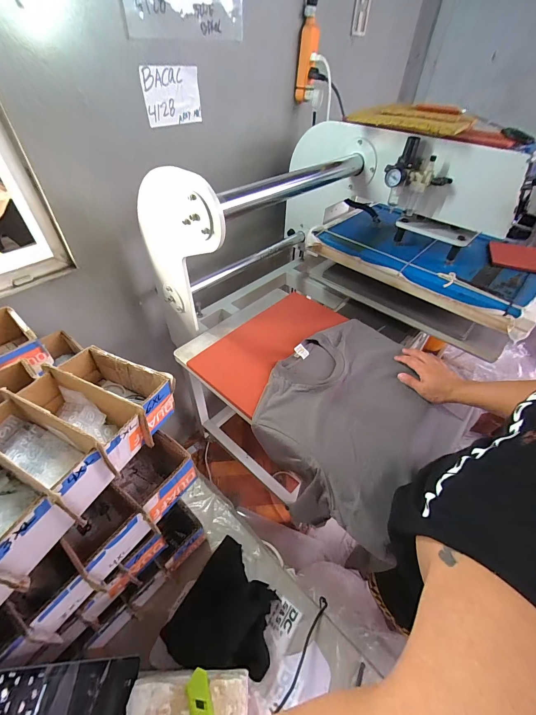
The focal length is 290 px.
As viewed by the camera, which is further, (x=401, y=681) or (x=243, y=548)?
(x=243, y=548)

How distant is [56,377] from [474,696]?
49.2 centimetres

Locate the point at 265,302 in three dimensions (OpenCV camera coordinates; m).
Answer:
(-0.007, -0.163, 0.863)

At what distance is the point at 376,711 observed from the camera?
116mm

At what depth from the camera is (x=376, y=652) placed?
1.902 ft

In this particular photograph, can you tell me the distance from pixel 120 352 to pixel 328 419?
2.270 feet

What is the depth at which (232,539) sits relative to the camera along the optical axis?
533 mm

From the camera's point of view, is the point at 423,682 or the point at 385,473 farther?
the point at 385,473

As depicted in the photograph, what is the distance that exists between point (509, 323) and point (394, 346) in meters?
0.239

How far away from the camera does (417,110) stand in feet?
2.170

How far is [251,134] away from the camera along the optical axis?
889 millimetres

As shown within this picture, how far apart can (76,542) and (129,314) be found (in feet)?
2.063

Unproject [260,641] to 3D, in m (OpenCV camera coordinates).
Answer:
(-0.011, 0.417, 0.429)

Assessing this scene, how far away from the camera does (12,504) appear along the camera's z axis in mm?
322

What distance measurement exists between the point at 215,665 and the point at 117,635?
156mm

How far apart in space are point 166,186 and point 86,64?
280mm

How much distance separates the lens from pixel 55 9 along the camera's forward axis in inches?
18.79

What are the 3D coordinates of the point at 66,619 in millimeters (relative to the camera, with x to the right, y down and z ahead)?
(-232, 301, 336)

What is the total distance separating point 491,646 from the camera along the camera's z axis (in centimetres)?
11.7

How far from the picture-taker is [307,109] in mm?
935

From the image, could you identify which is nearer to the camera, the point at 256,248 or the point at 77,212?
the point at 77,212

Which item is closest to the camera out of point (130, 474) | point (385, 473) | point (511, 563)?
point (511, 563)

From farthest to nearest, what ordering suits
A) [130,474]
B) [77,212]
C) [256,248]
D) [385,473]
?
[256,248] > [77,212] > [385,473] > [130,474]
